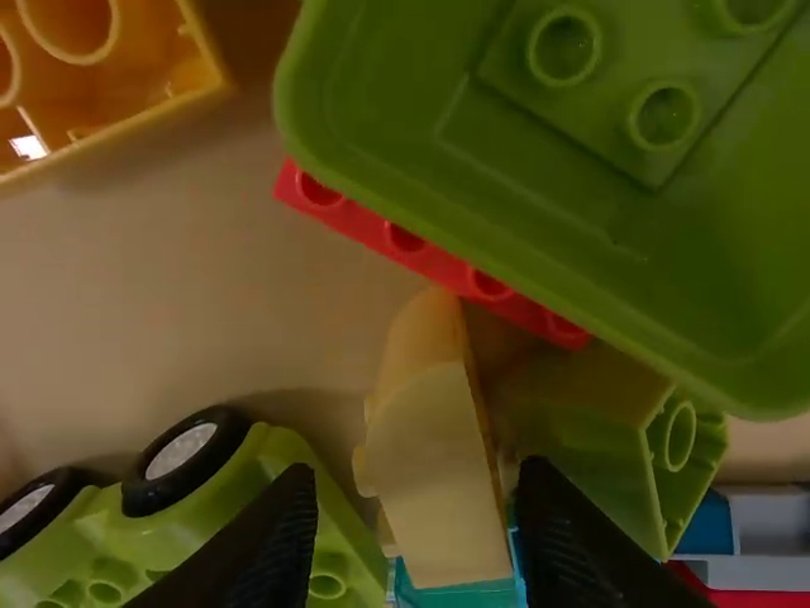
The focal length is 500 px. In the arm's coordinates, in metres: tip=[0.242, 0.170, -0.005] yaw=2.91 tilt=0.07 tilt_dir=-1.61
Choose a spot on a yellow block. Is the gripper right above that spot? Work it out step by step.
Yellow block: pixel (437, 495)
Going straight down, the gripper lands at: (418, 488)
Gap right in the picture ≈ 0.004 m
Gap up in the picture ≈ 0.006 m
Picture right, in the arm's axes = (cos(yaw), sin(yaw)) = (cos(2.91), sin(2.91)) = (-0.973, 0.230)
Picture up, in the arm's axes = (-sin(yaw), cos(yaw)) = (-0.230, -0.973)
Move = gap right × picture right + gap up × picture up = 0.004 × (-0.973, 0.230) + 0.006 × (-0.230, -0.973) = (-0.005, -0.005) m
Target = tip + move = (0.242, 0.170) + (-0.005, -0.005) = (0.237, 0.165) m
Length of the move = √((-0.005)² + (-0.005)²) = 0.007 m
Lined up (within 0.02 m)? 0.007 < 0.02, so yes
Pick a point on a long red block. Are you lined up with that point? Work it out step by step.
Long red block: pixel (411, 253)
Going straight down, the gripper lands at: (418, 488)
Gap right in the picture ≈ 0.000 m
Gap up in the picture ≈ 0.045 m
Picture right, in the arm's axes = (cos(yaw), sin(yaw)) = (cos(2.91), sin(2.91)) = (-0.973, 0.230)
Picture up, in the arm's axes = (-sin(yaw), cos(yaw)) = (-0.230, -0.973)
Move = gap right × picture right + gap up × picture up = 0.000 × (-0.973, 0.230) + 0.045 × (-0.230, -0.973) = (-0.010, -0.044) m
Target = tip + move = (0.242, 0.170) + (-0.010, -0.044) = (0.232, 0.126) m
Length of the move = √((-0.010)² + (-0.044)²) = 0.045 m
Lined up (within 0.02 m)? 0.045 ≥ 0.02, so no
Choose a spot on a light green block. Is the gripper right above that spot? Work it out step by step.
Light green block: pixel (595, 443)
Going straight down, the gripper lands at: (418, 488)
Gap right in the picture ≈ 0.031 m
Gap up in the picture ≈ 0.014 m
Picture right, in the arm's axes = (cos(yaw), sin(yaw)) = (cos(2.91), sin(2.91)) = (-0.973, 0.230)
Picture up, in the arm's axes = (-sin(yaw), cos(yaw)) = (-0.230, -0.973)
Move = gap right × picture right + gap up × picture up = 0.031 × (-0.973, 0.230) + 0.014 × (-0.230, -0.973) = (-0.033, -0.006) m
Target = tip + move = (0.242, 0.170) + (-0.033, -0.006) = (0.209, 0.164) m
Length of the move = √((-0.033)² + (-0.006)²) = 0.034 m
Lined up (within 0.02 m)? 0.034 ≥ 0.02, so no
